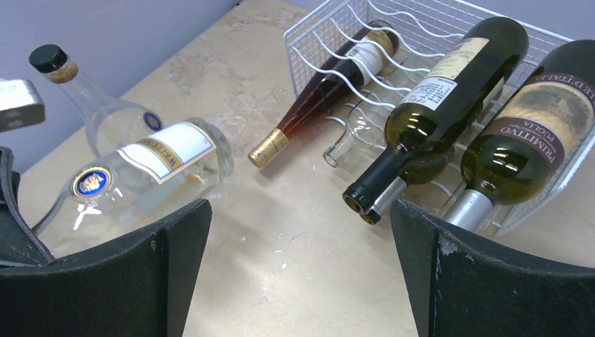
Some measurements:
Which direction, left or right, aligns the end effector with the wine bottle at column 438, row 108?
Right
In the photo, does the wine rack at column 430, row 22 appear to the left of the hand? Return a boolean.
False
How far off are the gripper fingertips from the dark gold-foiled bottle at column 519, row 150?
About 23.0 centimetres
